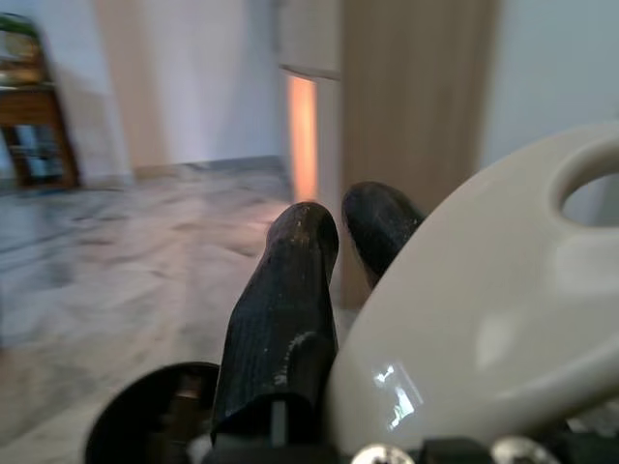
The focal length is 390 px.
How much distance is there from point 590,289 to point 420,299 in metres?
0.031

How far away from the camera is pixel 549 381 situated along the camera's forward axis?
61 mm

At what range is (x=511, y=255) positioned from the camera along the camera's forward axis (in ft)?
0.253

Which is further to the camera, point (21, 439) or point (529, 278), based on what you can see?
point (21, 439)

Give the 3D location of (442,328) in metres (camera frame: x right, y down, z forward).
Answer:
(0.026, 0.020, 0.077)

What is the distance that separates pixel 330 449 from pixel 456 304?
0.044m

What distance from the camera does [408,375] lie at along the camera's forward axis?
0.251 feet

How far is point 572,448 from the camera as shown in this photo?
0.203 ft

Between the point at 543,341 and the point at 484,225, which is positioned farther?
the point at 484,225

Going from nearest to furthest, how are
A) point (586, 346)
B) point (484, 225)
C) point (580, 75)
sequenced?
point (586, 346), point (484, 225), point (580, 75)

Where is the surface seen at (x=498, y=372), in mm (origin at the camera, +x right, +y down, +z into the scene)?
(32, 25, 66)

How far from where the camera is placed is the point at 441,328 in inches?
3.05

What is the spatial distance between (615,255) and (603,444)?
0.030m

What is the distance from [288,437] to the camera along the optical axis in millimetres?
83

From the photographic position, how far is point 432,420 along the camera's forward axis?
70 mm

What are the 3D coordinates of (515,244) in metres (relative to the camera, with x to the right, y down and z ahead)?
(0.041, 0.004, 0.078)

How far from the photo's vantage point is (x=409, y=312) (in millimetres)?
85

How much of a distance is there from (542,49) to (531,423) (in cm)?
107.3

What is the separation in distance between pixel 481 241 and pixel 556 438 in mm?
37

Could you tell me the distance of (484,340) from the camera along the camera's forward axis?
7.1 cm

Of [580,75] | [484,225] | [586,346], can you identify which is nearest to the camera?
[586,346]

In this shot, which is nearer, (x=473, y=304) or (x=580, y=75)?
(x=473, y=304)

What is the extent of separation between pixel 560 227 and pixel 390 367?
4.3 cm
